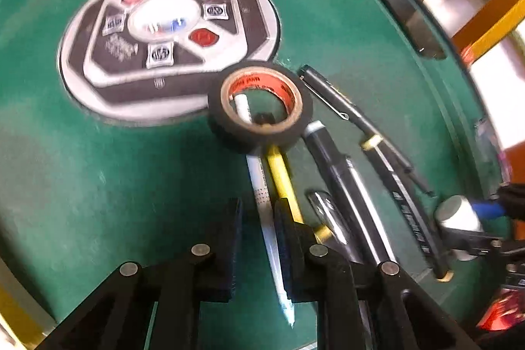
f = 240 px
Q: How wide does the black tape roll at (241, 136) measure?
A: 6.1 cm
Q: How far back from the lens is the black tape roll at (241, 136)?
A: 12.3 cm
